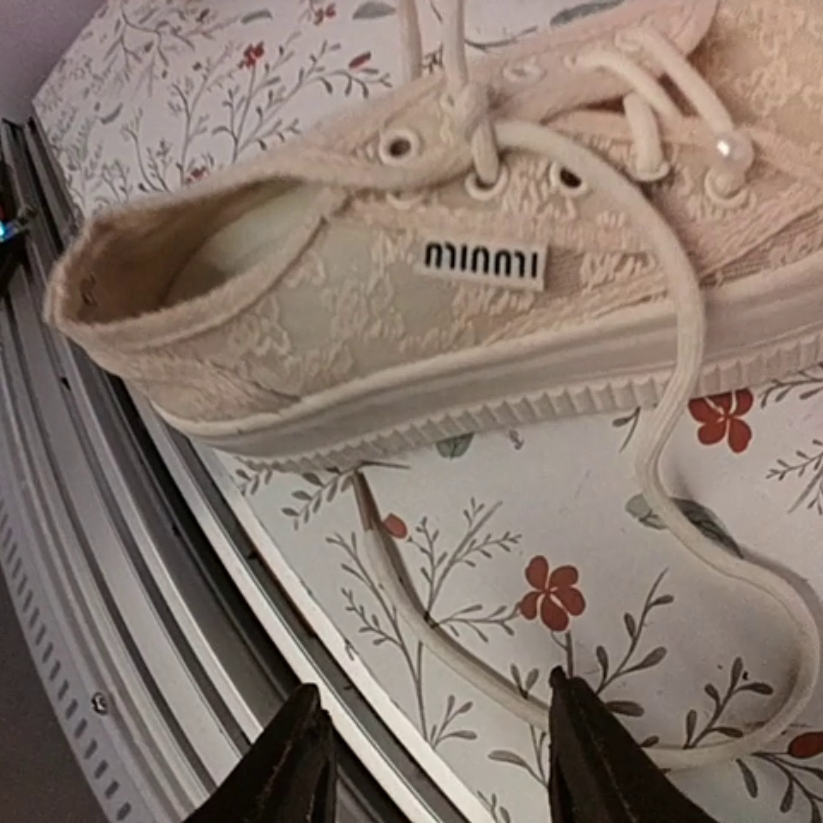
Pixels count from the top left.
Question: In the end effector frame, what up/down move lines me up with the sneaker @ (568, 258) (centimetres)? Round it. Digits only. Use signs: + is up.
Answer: +7

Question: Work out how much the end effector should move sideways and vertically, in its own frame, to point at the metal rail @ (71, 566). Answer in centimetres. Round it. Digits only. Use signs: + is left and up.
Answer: [+17, -8]

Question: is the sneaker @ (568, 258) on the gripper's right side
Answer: Yes.

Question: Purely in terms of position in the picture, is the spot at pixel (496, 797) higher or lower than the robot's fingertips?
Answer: Lower.

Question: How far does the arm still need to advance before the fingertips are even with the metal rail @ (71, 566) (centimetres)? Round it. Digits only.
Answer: 12

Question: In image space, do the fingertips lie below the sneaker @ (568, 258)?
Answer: Yes.

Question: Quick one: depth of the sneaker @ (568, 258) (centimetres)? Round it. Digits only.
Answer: 11

